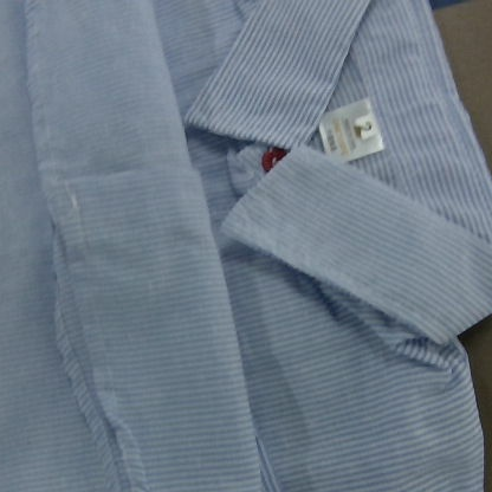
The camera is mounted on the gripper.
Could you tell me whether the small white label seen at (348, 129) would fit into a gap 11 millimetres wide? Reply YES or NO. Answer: NO
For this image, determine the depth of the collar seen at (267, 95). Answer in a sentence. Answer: The scene depth at the collar seen at (267, 95) is 240 millimetres.
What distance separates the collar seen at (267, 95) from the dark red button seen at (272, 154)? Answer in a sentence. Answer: Going straight from the collar seen at (267, 95) to the dark red button seen at (272, 154) covers 27 millimetres.
